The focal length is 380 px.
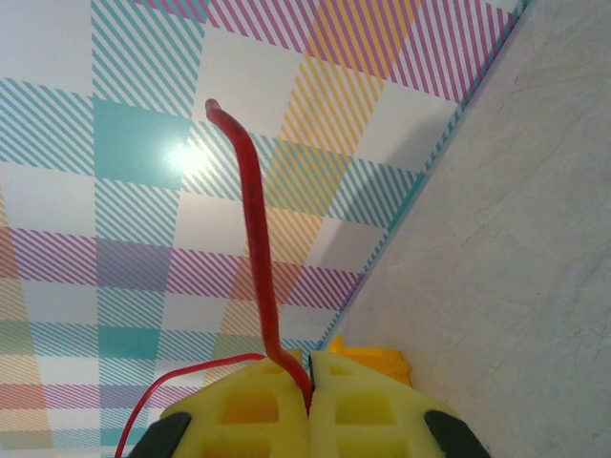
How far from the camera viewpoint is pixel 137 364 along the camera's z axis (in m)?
0.627

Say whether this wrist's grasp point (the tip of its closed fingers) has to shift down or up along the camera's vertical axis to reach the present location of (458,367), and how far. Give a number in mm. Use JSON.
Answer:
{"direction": "down", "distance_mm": 86}

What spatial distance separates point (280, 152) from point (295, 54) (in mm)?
100

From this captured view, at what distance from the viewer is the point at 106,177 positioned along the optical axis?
395 millimetres

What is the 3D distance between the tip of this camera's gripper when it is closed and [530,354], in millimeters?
244

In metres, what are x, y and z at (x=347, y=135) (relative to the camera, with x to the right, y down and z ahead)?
(0.049, -0.101, 0.401)

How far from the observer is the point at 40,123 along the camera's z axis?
349 millimetres

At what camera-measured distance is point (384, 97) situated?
14.89 inches

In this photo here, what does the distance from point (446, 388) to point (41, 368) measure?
2.013 ft

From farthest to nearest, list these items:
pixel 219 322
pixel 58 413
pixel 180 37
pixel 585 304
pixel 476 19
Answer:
pixel 58 413 > pixel 219 322 > pixel 476 19 > pixel 180 37 > pixel 585 304

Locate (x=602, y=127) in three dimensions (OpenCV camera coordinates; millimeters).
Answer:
(197, -67, 242)

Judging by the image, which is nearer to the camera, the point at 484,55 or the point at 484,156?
the point at 484,156

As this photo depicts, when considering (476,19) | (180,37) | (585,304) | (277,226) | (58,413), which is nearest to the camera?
(585,304)

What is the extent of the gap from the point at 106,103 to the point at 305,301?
0.373 meters

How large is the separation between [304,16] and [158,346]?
0.519m

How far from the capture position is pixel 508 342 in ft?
0.934

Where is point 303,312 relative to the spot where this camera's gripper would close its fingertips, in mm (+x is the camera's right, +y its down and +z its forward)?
(2, 94, 498)

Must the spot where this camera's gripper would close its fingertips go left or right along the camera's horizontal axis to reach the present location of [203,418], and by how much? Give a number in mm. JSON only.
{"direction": "left", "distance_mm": 18}

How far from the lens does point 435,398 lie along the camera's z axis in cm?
34.9

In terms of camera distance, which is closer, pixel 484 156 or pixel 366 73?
pixel 484 156

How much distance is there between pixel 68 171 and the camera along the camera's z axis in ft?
1.260

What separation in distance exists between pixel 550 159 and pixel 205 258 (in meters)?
0.385

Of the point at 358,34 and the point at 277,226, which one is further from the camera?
the point at 277,226

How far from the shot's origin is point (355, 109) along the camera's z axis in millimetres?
383

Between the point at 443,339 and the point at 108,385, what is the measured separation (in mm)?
587

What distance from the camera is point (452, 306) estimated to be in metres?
0.346

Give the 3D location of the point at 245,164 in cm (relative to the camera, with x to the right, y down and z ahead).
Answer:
(-0.9, -1.1, 6.4)
